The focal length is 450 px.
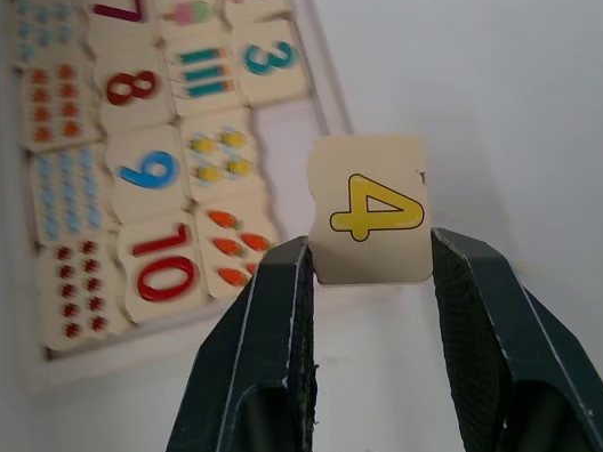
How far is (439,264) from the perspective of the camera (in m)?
0.09

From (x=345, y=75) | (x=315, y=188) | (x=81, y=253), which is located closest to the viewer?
(x=315, y=188)

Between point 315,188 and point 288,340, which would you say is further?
point 315,188

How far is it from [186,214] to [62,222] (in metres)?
0.04

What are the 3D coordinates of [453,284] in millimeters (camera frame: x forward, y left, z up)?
(84, -29, -11)

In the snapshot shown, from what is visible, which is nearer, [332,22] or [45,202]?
[45,202]

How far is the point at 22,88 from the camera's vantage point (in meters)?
0.18

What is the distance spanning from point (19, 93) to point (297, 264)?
157 millimetres

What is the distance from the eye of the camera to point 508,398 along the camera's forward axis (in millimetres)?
59

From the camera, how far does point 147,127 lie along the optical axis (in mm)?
173

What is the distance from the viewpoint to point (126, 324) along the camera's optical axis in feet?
0.51

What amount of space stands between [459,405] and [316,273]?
0.125 ft

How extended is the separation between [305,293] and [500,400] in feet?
0.12

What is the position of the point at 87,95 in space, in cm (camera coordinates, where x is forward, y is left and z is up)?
(17.6, 8.3, 5.1)

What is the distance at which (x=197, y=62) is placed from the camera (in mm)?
180

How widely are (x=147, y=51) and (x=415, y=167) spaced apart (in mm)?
132

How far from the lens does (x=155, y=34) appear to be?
0.601ft

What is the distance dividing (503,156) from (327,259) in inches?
4.49

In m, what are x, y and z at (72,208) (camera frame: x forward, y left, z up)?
(0.165, 0.083, 0.006)

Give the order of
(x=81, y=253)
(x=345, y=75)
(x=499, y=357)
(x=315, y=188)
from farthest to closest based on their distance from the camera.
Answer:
(x=345, y=75)
(x=81, y=253)
(x=315, y=188)
(x=499, y=357)

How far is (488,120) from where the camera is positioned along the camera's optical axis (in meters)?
0.18

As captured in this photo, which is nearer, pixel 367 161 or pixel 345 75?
pixel 367 161

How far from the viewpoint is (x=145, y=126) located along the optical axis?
17.3 centimetres
